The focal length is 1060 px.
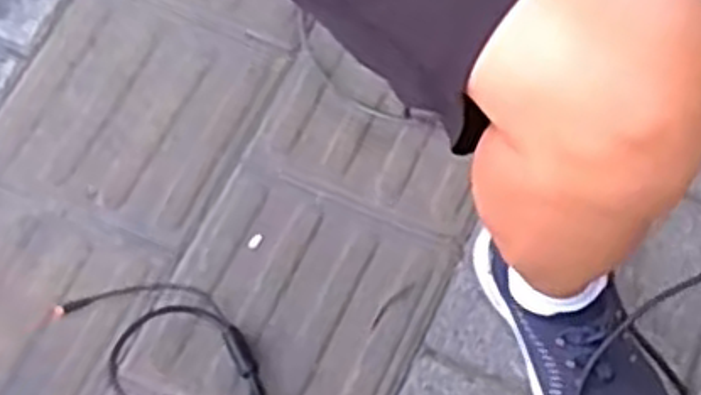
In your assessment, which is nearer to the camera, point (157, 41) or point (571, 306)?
point (571, 306)

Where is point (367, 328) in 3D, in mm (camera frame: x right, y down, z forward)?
(16, 125, 1011)

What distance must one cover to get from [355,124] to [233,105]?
5.00 inches

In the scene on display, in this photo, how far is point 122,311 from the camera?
1.030 m

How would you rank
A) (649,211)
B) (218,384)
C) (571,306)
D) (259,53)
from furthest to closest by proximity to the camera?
1. (259,53)
2. (218,384)
3. (571,306)
4. (649,211)

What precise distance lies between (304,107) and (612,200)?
1.902ft

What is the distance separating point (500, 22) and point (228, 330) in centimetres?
52.8

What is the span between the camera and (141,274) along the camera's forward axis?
1050 mm

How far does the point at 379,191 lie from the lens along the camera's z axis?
1066 millimetres

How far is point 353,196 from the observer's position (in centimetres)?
106.6

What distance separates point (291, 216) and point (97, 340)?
21.4 cm

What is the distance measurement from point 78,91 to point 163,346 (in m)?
0.293

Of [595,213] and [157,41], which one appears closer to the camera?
[595,213]

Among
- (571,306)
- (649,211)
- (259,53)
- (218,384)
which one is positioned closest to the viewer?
(649,211)

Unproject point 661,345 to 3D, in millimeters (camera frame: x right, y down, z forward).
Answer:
(293, 140, 971)

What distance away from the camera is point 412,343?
100.5 cm

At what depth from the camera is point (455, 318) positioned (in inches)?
39.76

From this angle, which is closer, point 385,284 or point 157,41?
point 385,284

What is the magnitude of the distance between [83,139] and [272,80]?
19.7 cm

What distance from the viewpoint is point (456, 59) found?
594 millimetres

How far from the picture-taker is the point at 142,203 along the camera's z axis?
3.543ft

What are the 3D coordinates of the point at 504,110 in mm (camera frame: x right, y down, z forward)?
(85, -48, 586)

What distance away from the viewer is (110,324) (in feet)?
3.357
